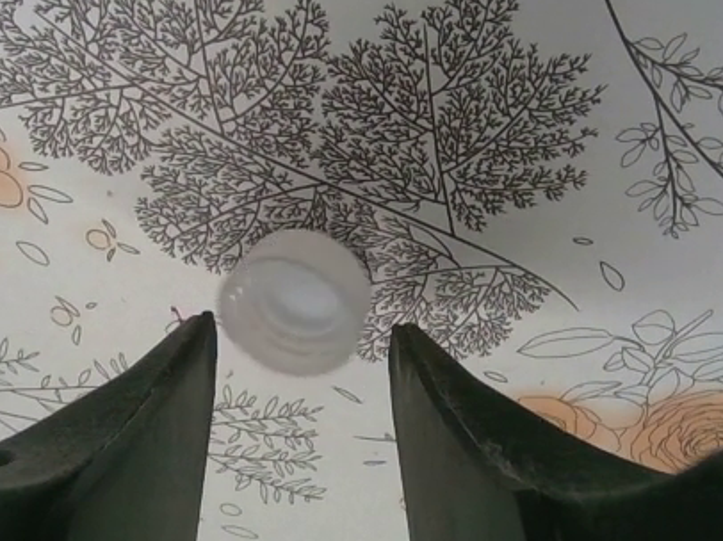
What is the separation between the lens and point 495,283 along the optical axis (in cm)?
15.6

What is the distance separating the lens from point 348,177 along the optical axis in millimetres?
143

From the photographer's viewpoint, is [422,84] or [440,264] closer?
[422,84]

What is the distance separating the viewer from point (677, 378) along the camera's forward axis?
167 millimetres

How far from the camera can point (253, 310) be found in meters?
0.156

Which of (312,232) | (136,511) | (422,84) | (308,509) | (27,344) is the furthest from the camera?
(308,509)

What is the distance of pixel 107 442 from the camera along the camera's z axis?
0.079 meters

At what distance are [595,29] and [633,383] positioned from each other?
0.086 meters

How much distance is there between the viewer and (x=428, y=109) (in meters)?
0.133

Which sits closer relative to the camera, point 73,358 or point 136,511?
point 136,511

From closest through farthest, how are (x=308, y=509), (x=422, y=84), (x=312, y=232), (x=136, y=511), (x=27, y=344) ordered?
(x=136, y=511) → (x=422, y=84) → (x=312, y=232) → (x=27, y=344) → (x=308, y=509)

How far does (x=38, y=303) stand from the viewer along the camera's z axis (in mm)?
170

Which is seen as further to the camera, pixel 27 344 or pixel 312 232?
pixel 27 344

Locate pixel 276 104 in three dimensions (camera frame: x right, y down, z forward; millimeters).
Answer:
(-17, -32, 134)

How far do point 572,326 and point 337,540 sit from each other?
4.15 inches

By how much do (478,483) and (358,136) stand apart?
0.268 feet

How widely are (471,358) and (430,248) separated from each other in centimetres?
3.3

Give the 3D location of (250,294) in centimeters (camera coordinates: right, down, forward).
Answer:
(-2.5, 0.5, 15.5)

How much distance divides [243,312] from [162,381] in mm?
57

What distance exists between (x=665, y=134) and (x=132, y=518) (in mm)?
112

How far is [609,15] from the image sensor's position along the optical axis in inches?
4.75

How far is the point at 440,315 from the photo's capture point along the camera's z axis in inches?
6.39

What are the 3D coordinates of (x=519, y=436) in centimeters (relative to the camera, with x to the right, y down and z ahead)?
(1.9, 2.0, 8.6)
